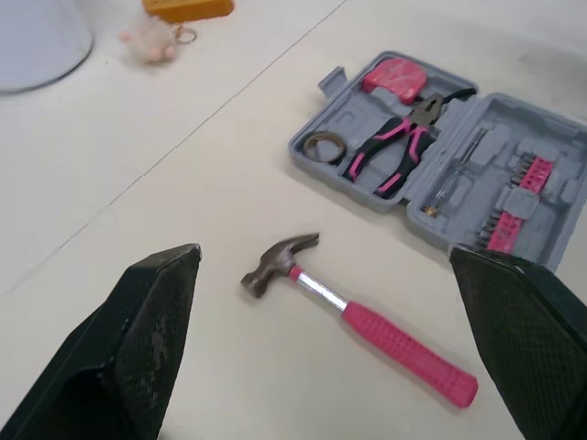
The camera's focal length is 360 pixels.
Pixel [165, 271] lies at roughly 0.076 m from the camera.
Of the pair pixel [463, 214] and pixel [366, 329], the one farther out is pixel [463, 214].
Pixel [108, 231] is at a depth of 0.322 m.
